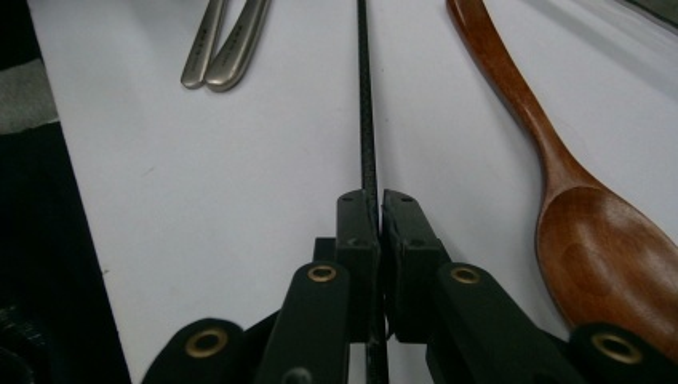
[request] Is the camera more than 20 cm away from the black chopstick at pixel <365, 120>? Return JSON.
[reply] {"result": false}
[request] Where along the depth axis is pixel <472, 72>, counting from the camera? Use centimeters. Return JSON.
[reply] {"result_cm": 15.7}
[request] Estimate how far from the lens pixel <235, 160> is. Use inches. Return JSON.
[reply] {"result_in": 6.0}
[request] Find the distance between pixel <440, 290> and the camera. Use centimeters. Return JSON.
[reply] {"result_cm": 6.5}
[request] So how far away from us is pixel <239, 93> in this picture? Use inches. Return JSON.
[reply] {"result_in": 6.7}
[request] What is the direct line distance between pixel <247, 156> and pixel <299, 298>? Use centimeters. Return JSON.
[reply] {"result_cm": 10.4}
